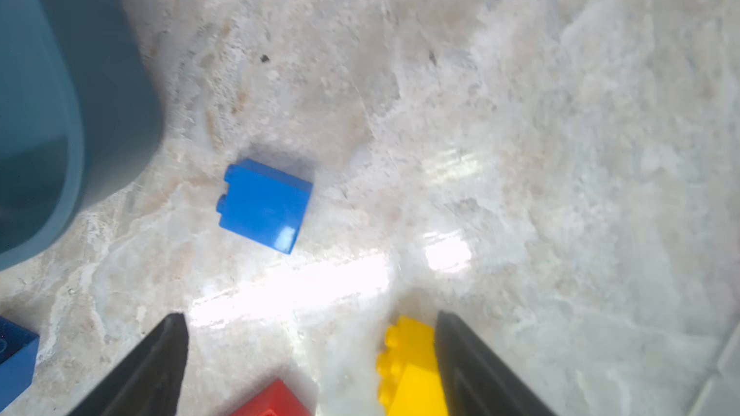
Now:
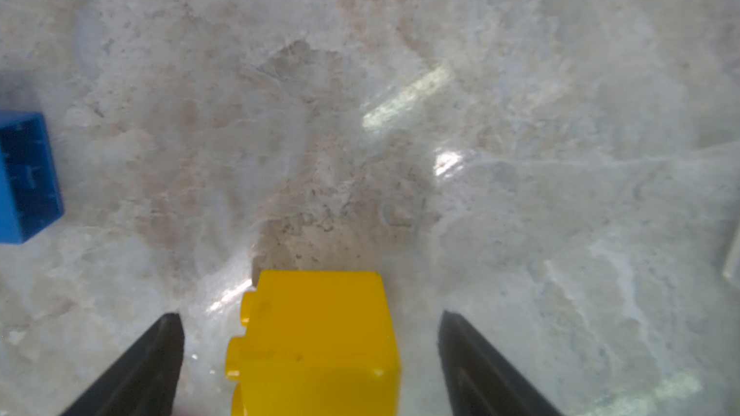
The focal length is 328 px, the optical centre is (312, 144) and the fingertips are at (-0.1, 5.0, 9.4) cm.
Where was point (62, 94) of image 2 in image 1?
[329, 178]
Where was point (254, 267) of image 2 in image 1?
[395, 311]
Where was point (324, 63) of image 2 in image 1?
[482, 214]
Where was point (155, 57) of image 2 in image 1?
[390, 179]
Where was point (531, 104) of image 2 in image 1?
[591, 275]
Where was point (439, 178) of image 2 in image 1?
[526, 298]
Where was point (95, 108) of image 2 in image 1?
[344, 192]
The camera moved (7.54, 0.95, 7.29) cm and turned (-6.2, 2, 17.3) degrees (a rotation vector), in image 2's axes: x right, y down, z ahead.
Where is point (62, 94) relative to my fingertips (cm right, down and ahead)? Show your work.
In image 1: (329, 178)
Lens distortion: small
Without the rotation = (329, 178) rotated by (6.2, -2, -17.3) degrees = (322, 138)
Shift in x = 322 - 62 = 260 px
Pixels from centre = 322 - 312 = 10 px
Depth = (focal length · move right - pixels from centre · move ahead) / shift = (328 · 7.54 - 10 · 7.29) / 260 = (2473.12 - 72.9) / 260 = 2400.22 / 260 = 9.2 cm
Right of the camera = (x - centre x) · depth / focal length = (62 - 312) · 9.2 / 328 = -7.0 cm
Down from the camera = (y - centre y) · depth / focal length = (94 - 144) · 9.2 / 328 = -1.4 cm
From the fingertips = (right, down, depth) - fingertips = (-7.0, -1.4, 9.2) - (-0.1, 5.0, 9.4) = (-6.9, -6.4, -0.2) cm
Between the fingers? no
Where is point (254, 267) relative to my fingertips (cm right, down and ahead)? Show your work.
In image 1: (395, 311)
Lens distortion: small
Without the rotation = (395, 311) rotated by (6.2, -2, -17.3) degrees = (418, 239)
Shift in x = 418 - 254 = 164 px
Pixels from centre = 418 - 312 = 106 px
Depth = (focal length · move right - pixels from centre · move ahead) / shift = (328 · 7.54 - 106 · 7.29) / 164 = (2473.12 - 772.74) / 164 = 1700.38 / 164 = 10.4 cm
Right of the camera ≈ -1.8 cm
Down from the camera ≈ 3.6 cm
From the fingertips = (right, down, depth) - fingertips = (-1.8, 3.6, 10.4) - (-0.1, 5.0, 9.4) = (-1.7, -1.4, 1.0) cm
Between the fingers? no
